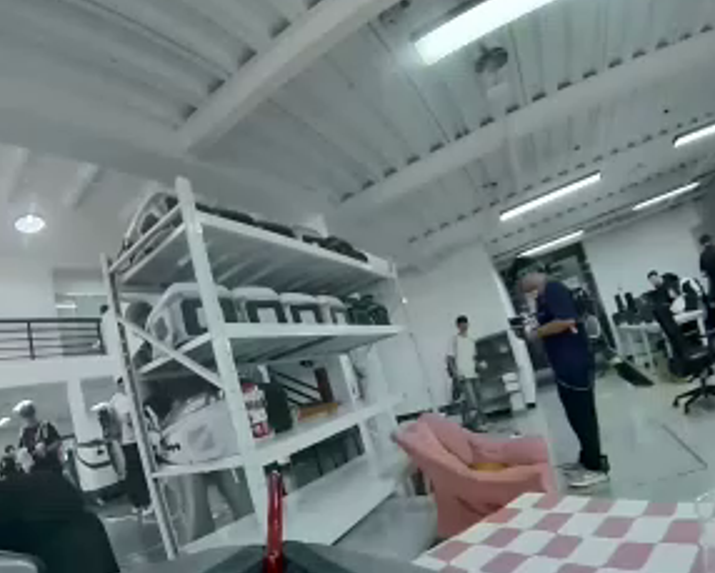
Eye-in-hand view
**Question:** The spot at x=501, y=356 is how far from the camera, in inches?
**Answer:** 236.4 in.

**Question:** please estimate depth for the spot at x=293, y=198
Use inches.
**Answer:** 128.6 in.

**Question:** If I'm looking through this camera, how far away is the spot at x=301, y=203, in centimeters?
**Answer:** 338.7 cm.

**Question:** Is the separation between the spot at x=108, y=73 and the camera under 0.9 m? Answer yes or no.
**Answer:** No.

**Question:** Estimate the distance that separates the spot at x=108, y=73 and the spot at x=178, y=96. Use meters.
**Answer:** 0.426 m.

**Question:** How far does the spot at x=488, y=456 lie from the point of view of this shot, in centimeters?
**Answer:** 201.0 cm.

